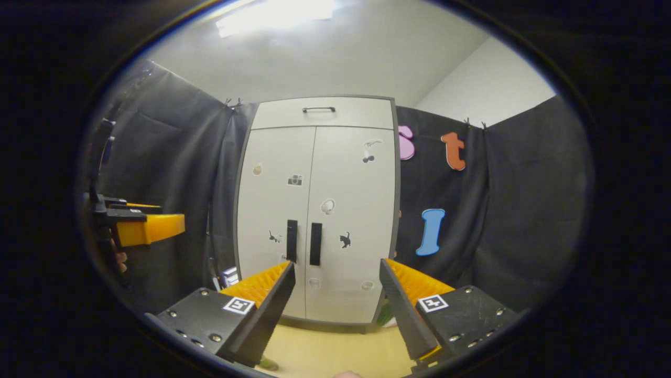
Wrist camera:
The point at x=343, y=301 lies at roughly 46.7 cm from the camera.
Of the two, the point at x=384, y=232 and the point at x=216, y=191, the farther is the point at x=216, y=191.
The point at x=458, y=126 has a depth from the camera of 89.0 cm.
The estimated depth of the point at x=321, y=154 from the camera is 51.4 cm.
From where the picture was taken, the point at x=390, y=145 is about 51.0 cm away.
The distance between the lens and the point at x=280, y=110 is 55.4 cm.
